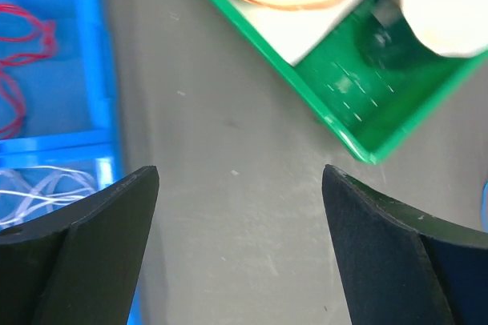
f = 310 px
Input: The green tray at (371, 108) within 100 mm of the fingers' ends?
Output: No.
